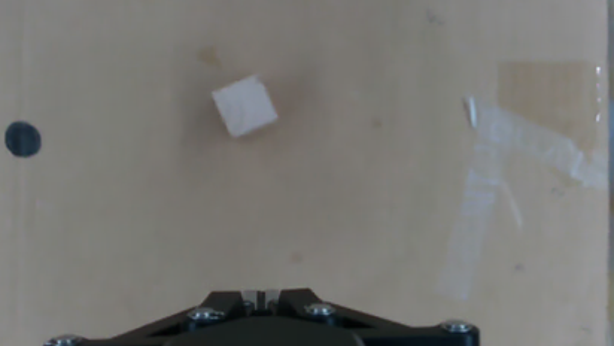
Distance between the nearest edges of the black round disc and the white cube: 11.2cm
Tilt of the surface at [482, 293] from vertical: 90 deg
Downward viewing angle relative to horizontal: 87 deg
